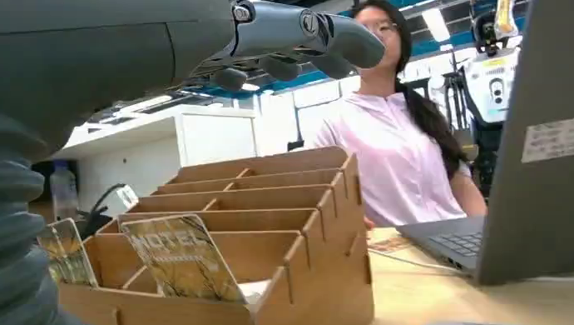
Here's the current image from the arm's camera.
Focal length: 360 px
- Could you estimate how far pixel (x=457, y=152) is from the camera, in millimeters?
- 940 mm
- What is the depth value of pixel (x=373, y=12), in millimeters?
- 955 mm
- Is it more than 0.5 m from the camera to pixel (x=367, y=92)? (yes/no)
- Yes
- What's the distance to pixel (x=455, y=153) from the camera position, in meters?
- 0.939 m
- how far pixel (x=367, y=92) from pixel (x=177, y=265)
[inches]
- 35.9 in
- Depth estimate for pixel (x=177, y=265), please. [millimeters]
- 180 mm
